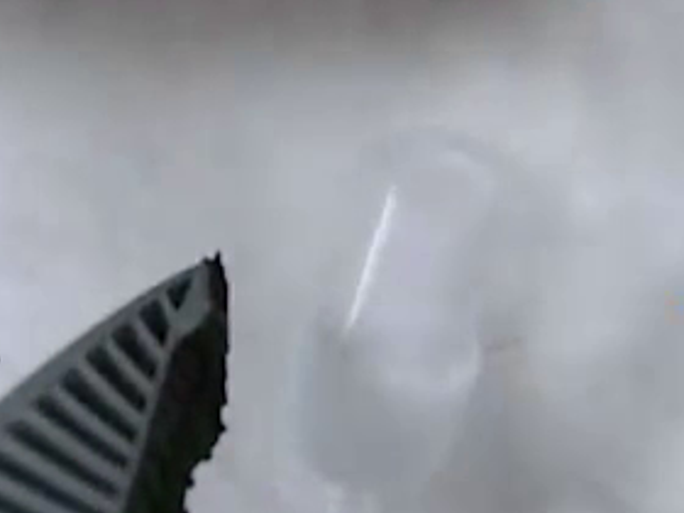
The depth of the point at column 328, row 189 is 0.154 metres.
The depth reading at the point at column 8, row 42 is 0.158 metres.
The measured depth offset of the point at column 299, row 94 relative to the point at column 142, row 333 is 0.033 metres.
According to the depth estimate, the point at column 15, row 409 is 0.104 metres from the camera.
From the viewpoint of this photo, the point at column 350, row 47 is 0.144 metres away.
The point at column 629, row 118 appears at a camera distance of 0.138 metres.
